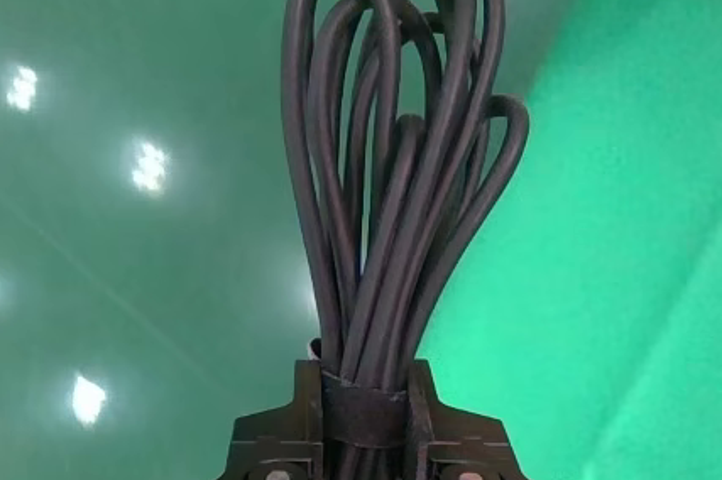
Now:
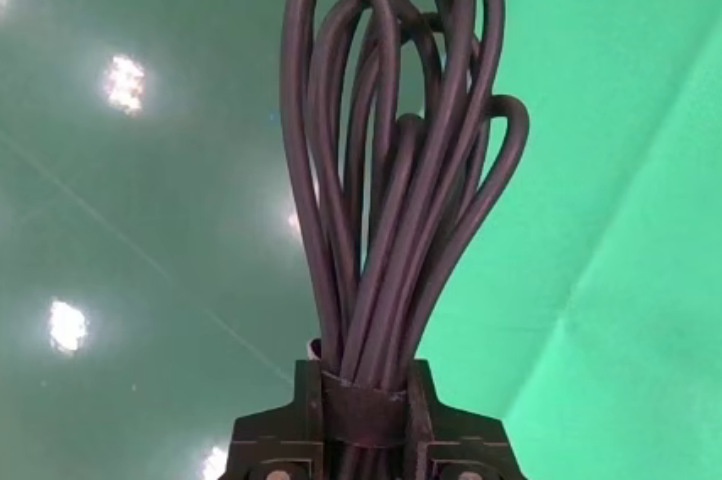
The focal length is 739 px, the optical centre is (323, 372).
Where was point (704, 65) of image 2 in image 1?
[718, 242]
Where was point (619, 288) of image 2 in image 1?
[646, 440]
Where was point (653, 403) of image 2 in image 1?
out of view
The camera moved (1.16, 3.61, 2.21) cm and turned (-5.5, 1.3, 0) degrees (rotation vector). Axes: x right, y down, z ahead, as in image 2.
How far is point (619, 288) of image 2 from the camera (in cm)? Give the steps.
In image 1: (646, 440)
Lens distortion: small
With the camera's turn undone = (646, 440) rotated by (5.5, -1.3, 0) degrees = (625, 369)
Disparity in y = 369 - 288 = 81 px
Pixels from centre = 369 - 372 = -3 px
Depth = (focal length × move down - pixels from centre × move ahead) / disparity = (739 × 3.61 - (-3) × 2.21) / 81 = (2667.79 - (-6.63)) / 81 = 2674.42 / 81 = 33.0 cm
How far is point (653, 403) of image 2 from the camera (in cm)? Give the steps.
In image 1: out of view, so can't triangulate
Depth by eye ≈ 32.3 cm
